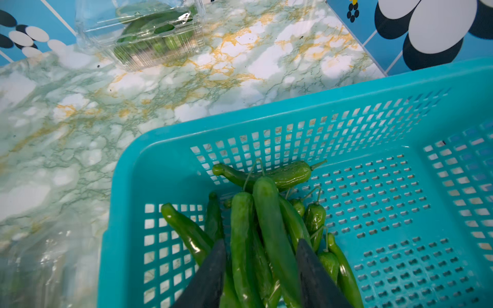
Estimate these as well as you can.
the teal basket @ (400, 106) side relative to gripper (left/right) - right
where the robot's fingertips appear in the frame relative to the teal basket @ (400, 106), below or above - below
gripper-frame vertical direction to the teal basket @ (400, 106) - up
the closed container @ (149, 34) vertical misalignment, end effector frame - 11.8 centimeters up
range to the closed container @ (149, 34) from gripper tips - 31.4 centimeters
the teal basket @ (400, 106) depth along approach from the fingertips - 10.1 centimeters
